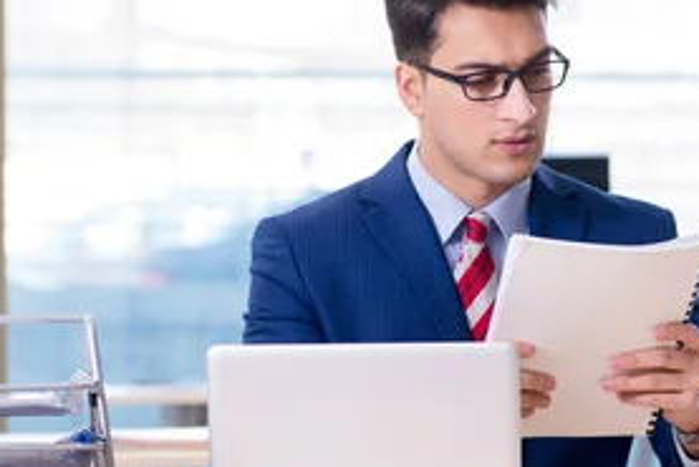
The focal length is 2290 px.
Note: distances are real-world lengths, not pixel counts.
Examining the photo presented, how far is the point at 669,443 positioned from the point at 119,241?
361 cm

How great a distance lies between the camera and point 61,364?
6.07 metres

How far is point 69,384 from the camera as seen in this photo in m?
2.25

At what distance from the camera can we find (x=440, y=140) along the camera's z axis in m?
2.63

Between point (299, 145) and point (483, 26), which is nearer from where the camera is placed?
point (483, 26)

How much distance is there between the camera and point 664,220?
8.95ft

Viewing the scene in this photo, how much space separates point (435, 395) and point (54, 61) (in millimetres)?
3953

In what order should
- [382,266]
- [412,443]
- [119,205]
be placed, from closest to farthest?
[412,443], [382,266], [119,205]

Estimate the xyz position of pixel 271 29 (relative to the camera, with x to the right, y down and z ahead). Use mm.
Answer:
(-208, -544, 6098)

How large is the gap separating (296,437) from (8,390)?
1.01 feet

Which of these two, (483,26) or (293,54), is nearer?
(483,26)

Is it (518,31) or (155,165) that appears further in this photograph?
(155,165)

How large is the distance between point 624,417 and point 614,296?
17 centimetres

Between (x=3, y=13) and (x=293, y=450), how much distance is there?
3.95 m

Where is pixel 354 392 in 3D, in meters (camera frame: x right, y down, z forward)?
(0.00, 0.15, 2.19)

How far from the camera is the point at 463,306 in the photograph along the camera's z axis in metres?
2.62

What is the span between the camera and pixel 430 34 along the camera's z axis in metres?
2.61

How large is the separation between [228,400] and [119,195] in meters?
3.89

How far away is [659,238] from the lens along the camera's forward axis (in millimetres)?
2713

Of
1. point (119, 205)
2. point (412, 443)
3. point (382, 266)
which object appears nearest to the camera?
point (412, 443)

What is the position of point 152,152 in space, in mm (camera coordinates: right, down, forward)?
(-520, -213, 6041)

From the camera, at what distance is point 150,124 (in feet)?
19.8

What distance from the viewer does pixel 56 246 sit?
19.7ft
